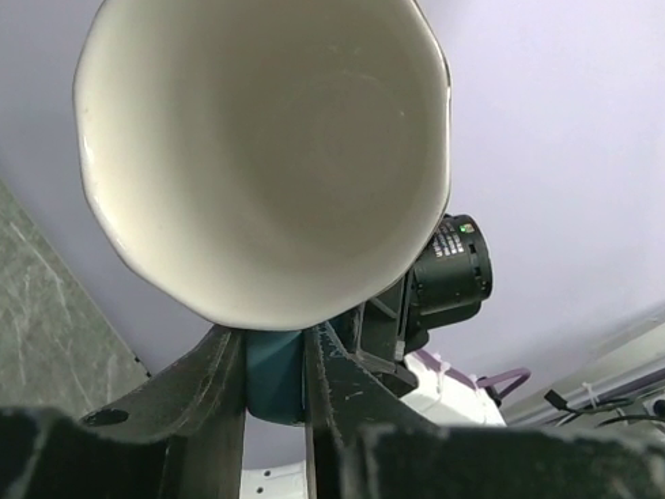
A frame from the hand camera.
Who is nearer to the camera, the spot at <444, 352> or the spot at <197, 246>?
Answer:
The spot at <197, 246>.
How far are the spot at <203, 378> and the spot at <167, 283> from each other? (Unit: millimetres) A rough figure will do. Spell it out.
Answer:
Thirty-six millimetres.
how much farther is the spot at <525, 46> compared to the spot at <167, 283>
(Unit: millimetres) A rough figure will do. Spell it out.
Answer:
Five hundred eighty-two millimetres.
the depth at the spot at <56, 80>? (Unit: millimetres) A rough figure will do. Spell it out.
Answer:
Seven hundred four millimetres.
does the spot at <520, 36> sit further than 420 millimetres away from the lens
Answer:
Yes.
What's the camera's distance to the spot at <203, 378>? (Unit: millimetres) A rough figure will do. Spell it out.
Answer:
Ninety-two millimetres.
